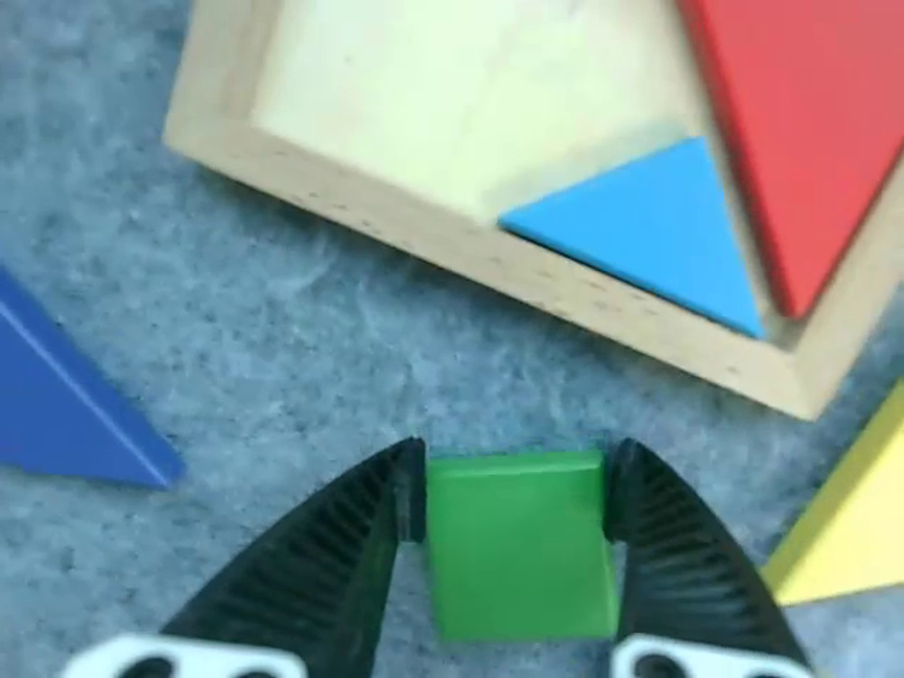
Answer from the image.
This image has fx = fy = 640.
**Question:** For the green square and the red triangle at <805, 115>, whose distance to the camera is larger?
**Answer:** green square

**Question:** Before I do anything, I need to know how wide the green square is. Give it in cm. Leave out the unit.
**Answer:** 3.3

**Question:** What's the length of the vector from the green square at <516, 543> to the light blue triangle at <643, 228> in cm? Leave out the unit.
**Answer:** 5.9

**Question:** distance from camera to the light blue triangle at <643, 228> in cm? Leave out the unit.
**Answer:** 10.1

